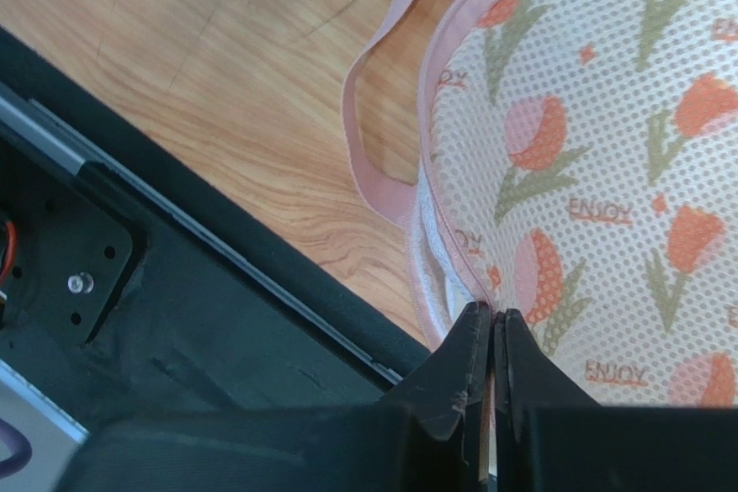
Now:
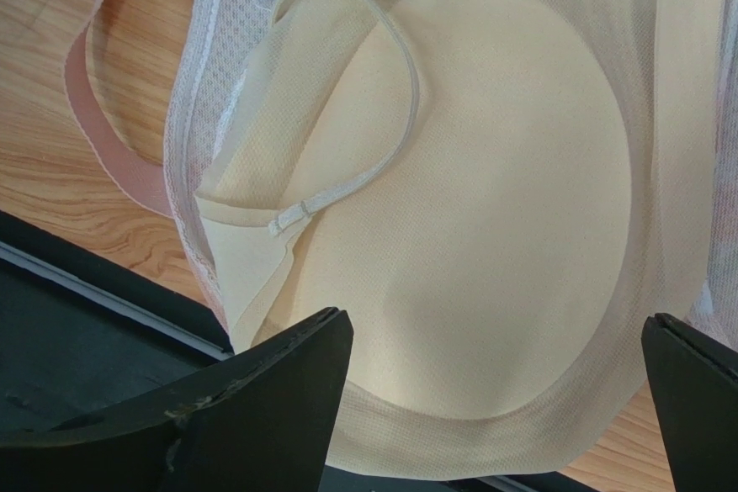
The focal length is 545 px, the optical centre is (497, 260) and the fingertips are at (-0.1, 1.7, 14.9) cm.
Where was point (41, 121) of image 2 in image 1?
[284, 116]
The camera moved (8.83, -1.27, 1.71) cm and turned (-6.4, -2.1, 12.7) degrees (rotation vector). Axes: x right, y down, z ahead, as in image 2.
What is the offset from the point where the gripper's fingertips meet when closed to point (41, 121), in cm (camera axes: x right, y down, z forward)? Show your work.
In image 1: (284, 116)
Lens distortion: small
Without the rotation = (284, 116) rotated by (6.4, 2.1, -12.7) degrees = (267, 102)
Parallax in x = 267 − 41 = 226 px
Pixels from centre = 267 − 497 = -230 px
Depth = (focal length × move right − pixels from centre × move ahead) ÷ parallax = (545 × 8.83 − (-230) × 1.71) ÷ 226 = (4812.35 − (-393.3)) ÷ 226 = 5205.65 ÷ 226 = 23.0 cm
Right of the camera ≈ -19.5 cm
Down from the camera ≈ -6.0 cm
Offset = (right, down, depth) − fingertips = (-19.5, -6.0, 23.0) − (-0.1, 1.7, 14.9) = (-19.4, -7.7, 8.1) cm
Would the fingertips close on that exact spot? no
